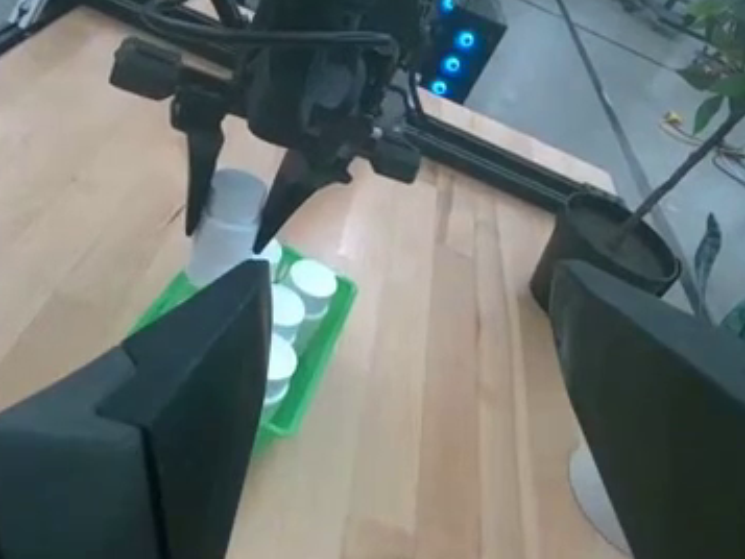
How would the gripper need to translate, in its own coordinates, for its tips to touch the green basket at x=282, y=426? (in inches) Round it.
2 left, then 9 down, then 9 forward

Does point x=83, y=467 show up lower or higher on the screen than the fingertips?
lower

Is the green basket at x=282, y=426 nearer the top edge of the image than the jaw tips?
no

